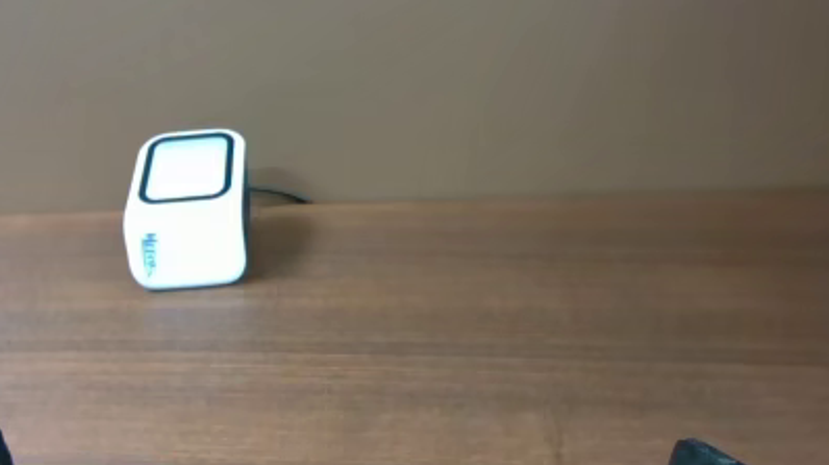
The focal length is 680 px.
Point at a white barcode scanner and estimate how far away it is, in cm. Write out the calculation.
Position in the image: (188, 205)
Edge pixels: (126, 209), (248, 209)
Size in pixels = 248 − 126 = 122 px
Actual size ≈ 9.4 cm
Depth = focal length × actual size / size in pixels = 680 × 9.4 / 122 = 52.4 cm
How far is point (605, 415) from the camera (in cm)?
36.1
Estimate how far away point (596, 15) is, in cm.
54.7
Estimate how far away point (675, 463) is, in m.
0.093
